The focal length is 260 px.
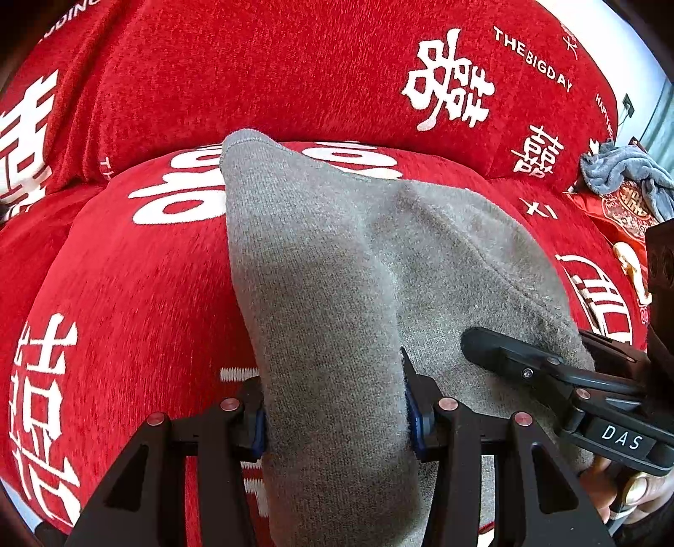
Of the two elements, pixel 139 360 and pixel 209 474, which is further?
pixel 139 360

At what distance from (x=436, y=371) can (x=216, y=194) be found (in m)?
0.256

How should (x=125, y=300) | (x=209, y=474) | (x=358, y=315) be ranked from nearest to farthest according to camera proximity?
(x=209, y=474) < (x=358, y=315) < (x=125, y=300)

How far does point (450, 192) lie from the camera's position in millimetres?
193

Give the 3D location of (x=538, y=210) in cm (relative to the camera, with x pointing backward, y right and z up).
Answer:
(-42.1, 42.7, 16.5)

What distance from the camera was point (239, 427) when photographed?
70 mm

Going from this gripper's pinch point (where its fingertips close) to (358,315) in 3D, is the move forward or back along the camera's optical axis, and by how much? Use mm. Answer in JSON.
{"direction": "back", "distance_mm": 30}

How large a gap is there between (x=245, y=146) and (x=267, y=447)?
0.580ft

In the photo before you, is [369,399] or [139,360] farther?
[139,360]

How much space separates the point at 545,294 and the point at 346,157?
30.6cm

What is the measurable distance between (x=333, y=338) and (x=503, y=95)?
551 millimetres

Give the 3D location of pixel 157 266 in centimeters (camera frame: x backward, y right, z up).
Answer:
(-17.2, -14.6, 1.6)

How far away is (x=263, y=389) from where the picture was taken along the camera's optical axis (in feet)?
0.277

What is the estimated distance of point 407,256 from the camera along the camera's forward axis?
5.84 inches

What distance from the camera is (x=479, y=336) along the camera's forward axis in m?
0.117

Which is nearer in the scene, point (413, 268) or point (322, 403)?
point (322, 403)

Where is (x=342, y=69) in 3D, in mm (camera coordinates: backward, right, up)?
(-261, 4, 294)

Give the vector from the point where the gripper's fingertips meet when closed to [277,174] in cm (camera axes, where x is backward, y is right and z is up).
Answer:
(-0.8, -3.6, 10.0)

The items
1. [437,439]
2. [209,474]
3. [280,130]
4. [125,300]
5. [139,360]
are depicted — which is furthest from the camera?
[280,130]

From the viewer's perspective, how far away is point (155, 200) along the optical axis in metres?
0.228

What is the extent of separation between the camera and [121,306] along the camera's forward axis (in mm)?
145

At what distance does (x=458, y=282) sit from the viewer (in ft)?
0.457

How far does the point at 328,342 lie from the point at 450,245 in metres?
0.105

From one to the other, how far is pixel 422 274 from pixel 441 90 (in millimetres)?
359

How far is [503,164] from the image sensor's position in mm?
449

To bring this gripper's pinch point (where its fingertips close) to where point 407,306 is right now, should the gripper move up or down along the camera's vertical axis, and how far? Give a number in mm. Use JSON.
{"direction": "up", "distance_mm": 25}

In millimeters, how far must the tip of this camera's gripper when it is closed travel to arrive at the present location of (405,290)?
48
